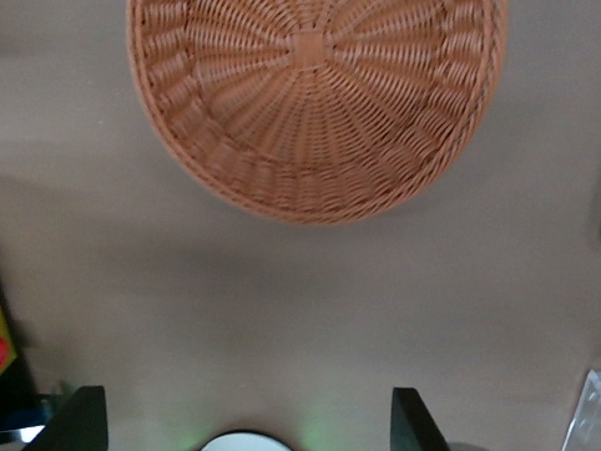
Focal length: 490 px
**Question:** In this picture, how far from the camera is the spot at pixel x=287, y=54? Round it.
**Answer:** 42 cm

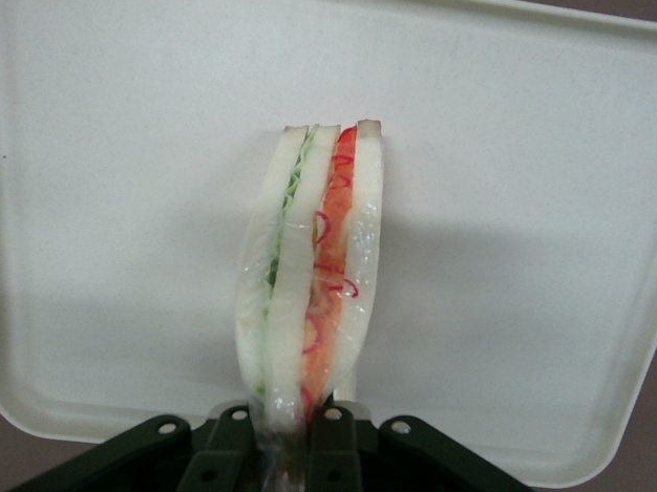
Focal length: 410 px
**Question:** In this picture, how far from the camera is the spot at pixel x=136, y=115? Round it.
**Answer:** 21 cm

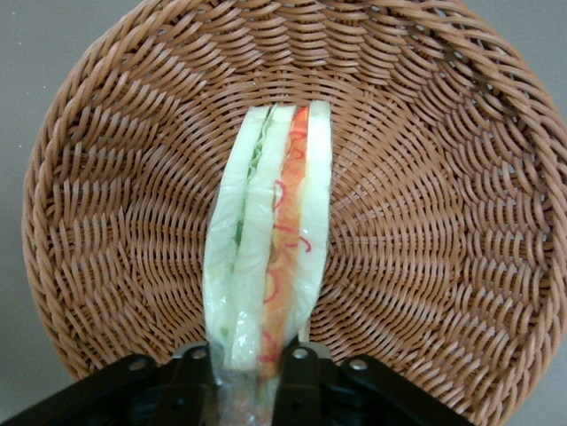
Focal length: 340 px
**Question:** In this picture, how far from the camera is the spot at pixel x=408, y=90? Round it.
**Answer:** 19 cm

